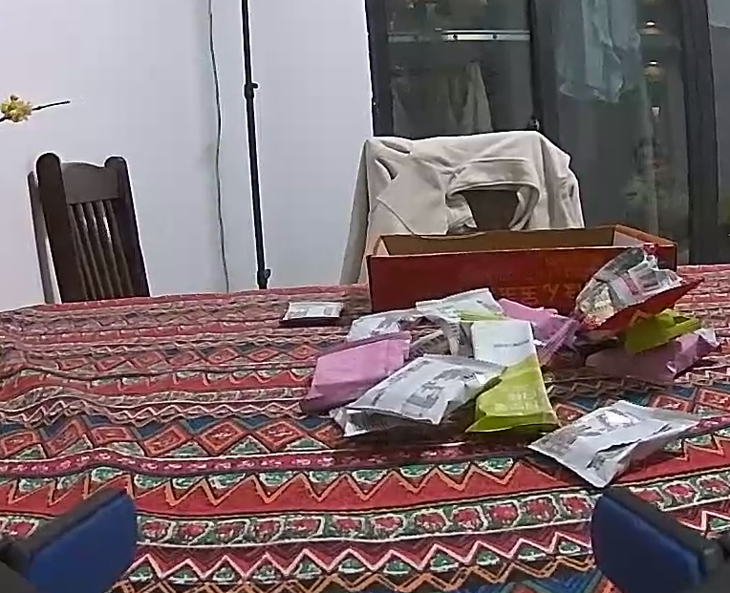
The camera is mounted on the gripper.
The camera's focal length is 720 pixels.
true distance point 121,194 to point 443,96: 4 ft
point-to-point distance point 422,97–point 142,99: 3 ft
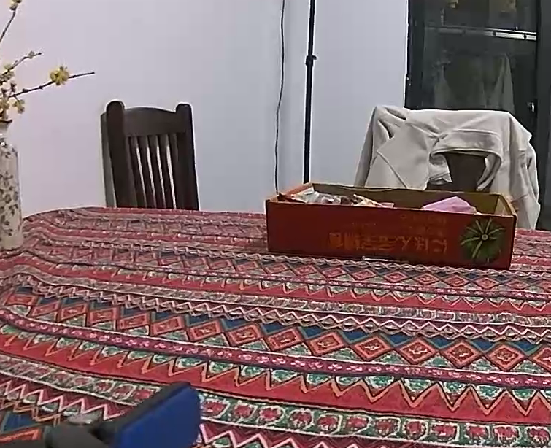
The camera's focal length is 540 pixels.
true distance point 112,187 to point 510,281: 3 ft
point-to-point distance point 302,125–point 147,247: 5 ft
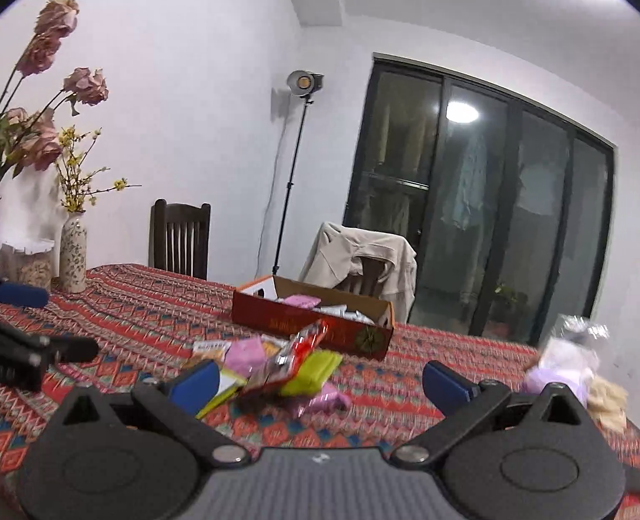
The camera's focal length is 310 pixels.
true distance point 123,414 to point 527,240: 8 ft
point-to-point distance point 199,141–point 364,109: 4 ft
